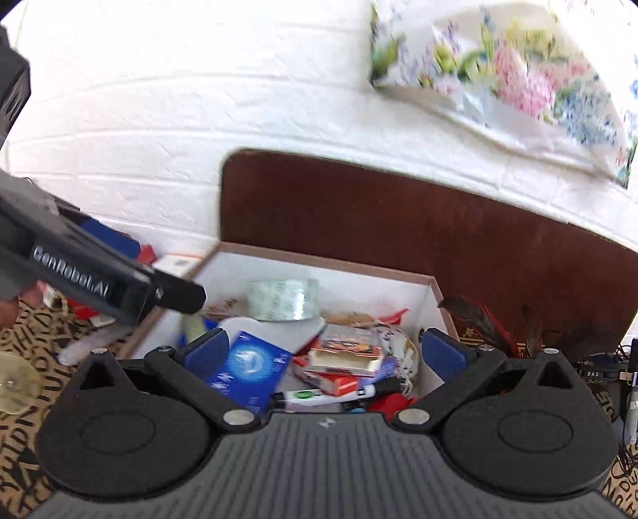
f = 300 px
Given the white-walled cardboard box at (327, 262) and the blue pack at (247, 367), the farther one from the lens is the white-walled cardboard box.
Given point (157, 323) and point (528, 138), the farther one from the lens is point (528, 138).
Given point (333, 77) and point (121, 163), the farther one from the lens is point (121, 163).
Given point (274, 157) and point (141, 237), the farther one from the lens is point (141, 237).
